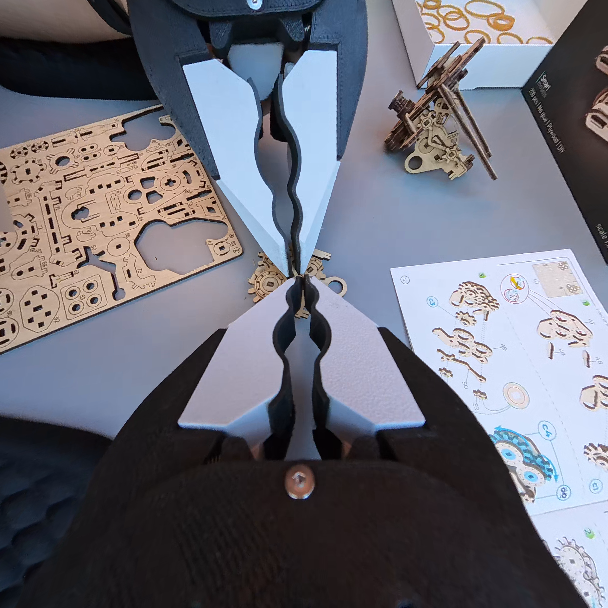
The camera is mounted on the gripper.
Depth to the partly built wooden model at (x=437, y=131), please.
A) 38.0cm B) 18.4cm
B
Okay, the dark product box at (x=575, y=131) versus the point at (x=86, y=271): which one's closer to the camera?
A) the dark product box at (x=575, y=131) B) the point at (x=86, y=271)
B
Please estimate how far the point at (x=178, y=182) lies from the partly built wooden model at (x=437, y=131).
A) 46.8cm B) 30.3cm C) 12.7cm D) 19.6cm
D
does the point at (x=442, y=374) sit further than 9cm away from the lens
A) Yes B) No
A
